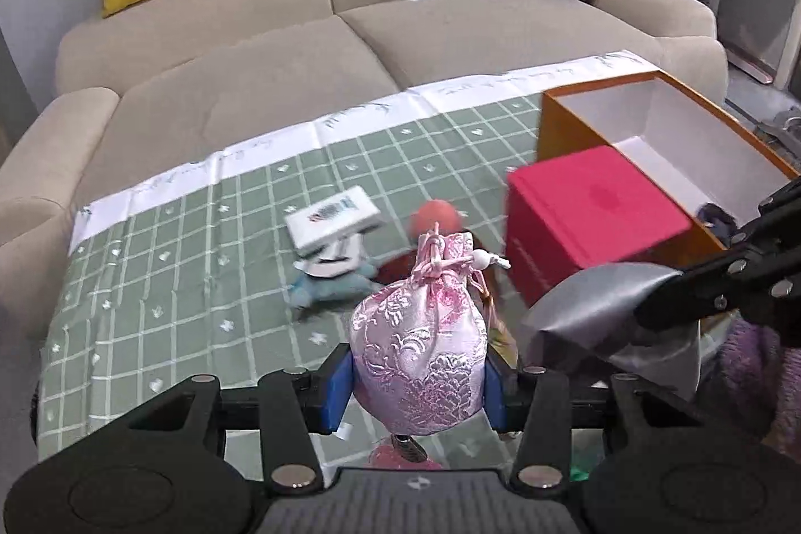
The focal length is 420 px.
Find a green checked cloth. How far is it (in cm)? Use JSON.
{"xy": [174, 293], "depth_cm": 42.7}
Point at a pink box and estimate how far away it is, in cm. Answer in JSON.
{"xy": [584, 209], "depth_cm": 29.7}
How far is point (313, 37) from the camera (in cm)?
90.9
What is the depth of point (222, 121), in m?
0.676
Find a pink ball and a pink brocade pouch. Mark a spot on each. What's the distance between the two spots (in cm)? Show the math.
Pink ball: pixel (434, 211), depth ≈ 41.2 cm
Pink brocade pouch: pixel (418, 333), depth ≈ 13.4 cm
Difference across the image ≈ 6.9 cm
Depth difference = 41.2 - 13.4 = 27.8 cm
Distance = √(difference across the image² + depth difference²) = √(6.9² + 27.8²) = 28.6 cm
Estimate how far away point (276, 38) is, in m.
0.945
